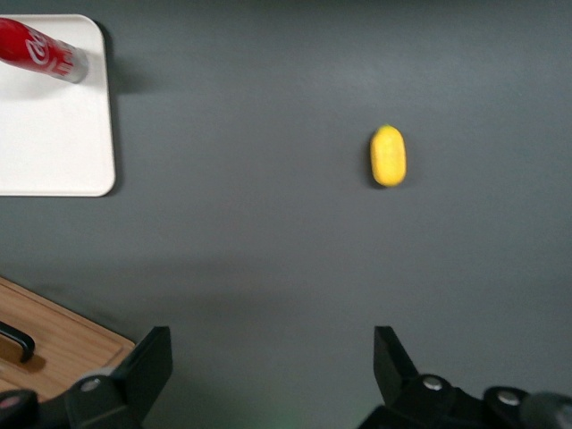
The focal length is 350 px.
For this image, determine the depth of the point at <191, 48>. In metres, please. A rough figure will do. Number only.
0.52

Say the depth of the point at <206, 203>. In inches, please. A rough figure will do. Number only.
22

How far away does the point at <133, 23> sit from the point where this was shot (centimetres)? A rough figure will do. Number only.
51

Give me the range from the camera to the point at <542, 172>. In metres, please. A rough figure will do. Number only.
0.54

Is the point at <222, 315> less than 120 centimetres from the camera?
yes

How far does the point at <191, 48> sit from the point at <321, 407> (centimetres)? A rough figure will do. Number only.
63

